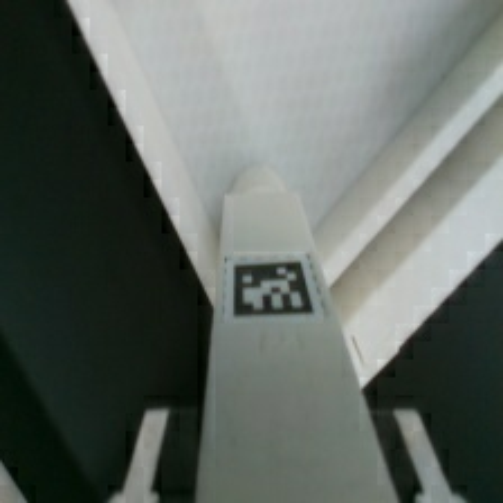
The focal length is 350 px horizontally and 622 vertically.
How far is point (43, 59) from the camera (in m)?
0.160
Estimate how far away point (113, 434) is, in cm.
19.9
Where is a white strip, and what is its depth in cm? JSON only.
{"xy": [474, 84], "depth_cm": 15.1}
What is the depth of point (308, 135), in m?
0.168
